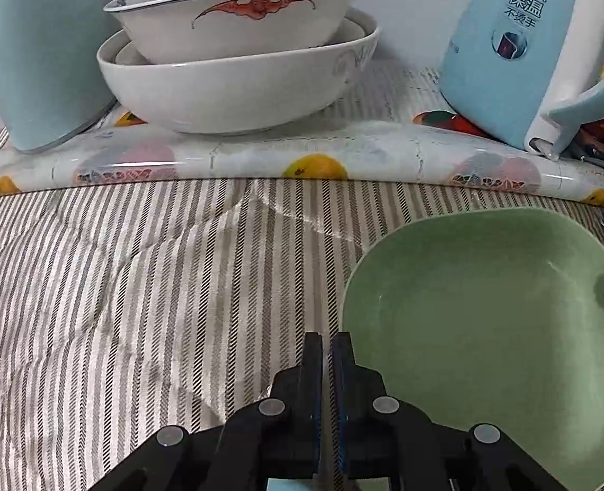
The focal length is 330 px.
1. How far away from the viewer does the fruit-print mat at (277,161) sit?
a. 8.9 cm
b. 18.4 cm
b. 18.4 cm
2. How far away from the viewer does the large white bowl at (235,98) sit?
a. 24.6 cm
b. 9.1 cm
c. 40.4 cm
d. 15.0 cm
d. 15.0 cm
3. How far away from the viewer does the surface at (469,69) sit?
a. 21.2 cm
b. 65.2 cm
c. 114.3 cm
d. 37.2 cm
a. 21.2 cm
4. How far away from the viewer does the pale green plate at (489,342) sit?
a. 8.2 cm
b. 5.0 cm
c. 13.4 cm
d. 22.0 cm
c. 13.4 cm
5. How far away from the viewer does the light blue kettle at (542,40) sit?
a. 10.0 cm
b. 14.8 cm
b. 14.8 cm
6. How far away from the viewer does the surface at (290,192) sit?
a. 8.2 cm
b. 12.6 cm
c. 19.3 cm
c. 19.3 cm
